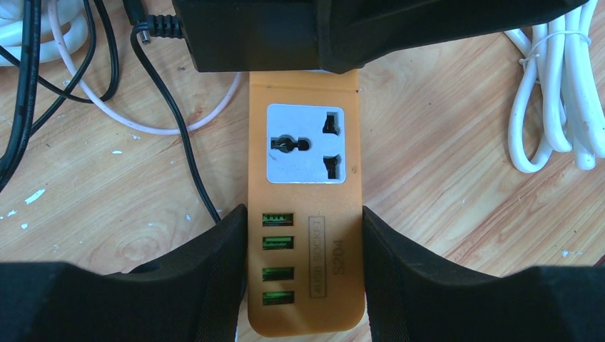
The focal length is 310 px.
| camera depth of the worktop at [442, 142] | 18.1 cm |
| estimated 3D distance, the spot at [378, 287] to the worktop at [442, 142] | 10.8 cm |
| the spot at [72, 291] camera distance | 3.9 cm |
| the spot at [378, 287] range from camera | 10.9 cm |
